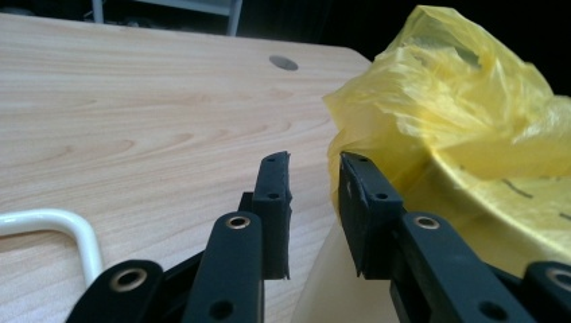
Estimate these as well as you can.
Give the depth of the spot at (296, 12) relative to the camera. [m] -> ~2.262 m
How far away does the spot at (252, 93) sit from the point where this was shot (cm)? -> ~36.6 cm
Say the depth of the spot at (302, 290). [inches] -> ~7.6 in
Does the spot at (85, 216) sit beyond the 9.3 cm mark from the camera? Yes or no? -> yes
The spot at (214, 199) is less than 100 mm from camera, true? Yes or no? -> no
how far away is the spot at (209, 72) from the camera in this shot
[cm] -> ~37.2 cm
